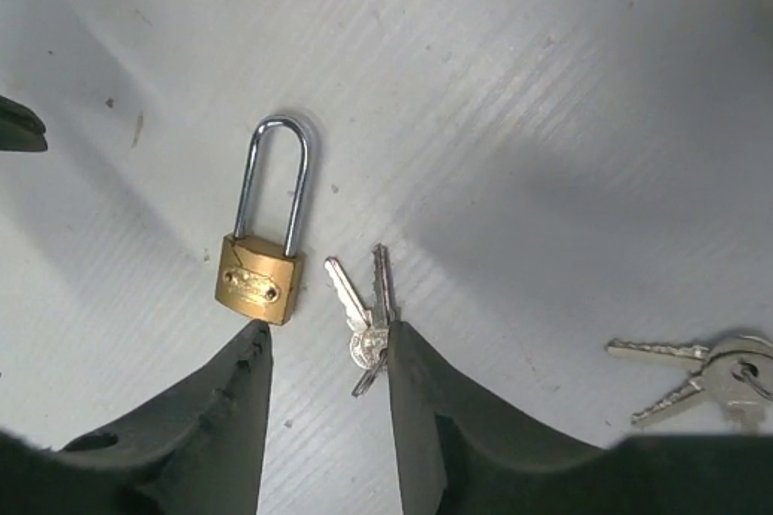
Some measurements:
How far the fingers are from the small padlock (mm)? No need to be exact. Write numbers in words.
sixty-six millimetres
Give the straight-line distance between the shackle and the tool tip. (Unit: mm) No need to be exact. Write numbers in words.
eighty-five millimetres
